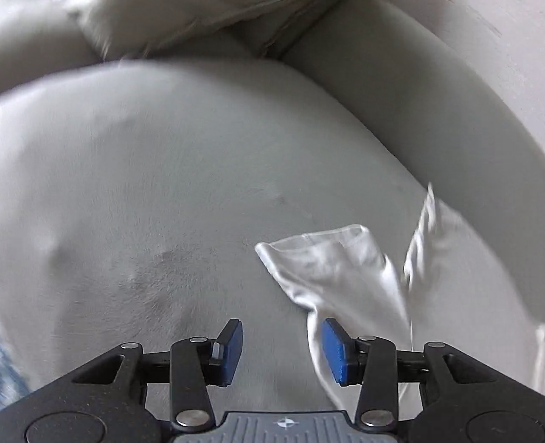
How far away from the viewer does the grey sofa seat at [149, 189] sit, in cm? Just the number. 20.8
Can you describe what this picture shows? A black gripper with blue fingertips is in front of a grey sofa with a crumpled white cloth on it.
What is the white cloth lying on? A grey sofa
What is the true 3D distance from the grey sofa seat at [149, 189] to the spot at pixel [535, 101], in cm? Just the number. 74.9
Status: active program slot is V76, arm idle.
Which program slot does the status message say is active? The active program slot is V76.
